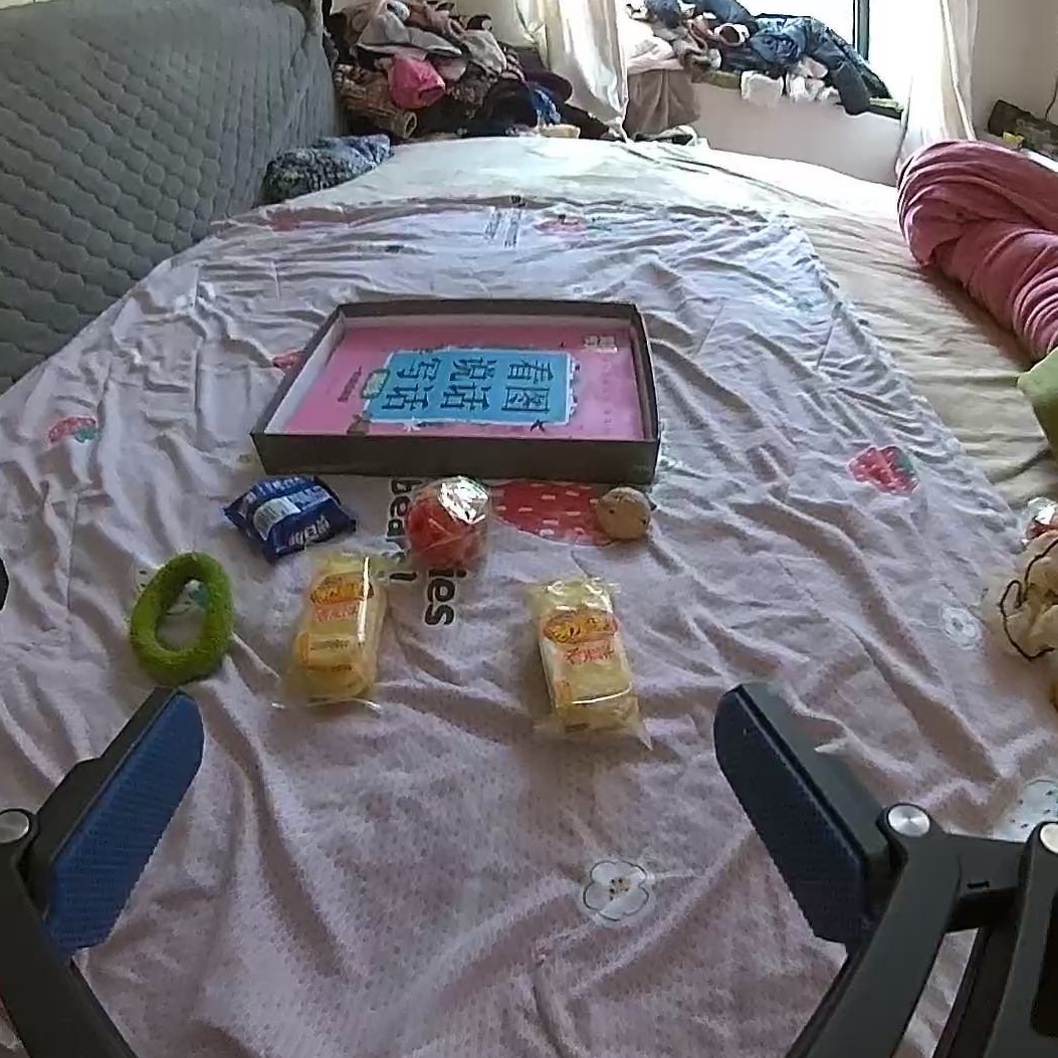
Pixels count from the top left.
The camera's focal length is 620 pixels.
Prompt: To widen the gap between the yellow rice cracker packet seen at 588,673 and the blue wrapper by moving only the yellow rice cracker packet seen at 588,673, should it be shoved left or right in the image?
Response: Right

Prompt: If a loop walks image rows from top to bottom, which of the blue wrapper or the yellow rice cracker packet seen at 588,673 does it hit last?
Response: The yellow rice cracker packet

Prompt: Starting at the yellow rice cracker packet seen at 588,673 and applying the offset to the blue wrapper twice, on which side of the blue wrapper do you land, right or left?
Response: Left

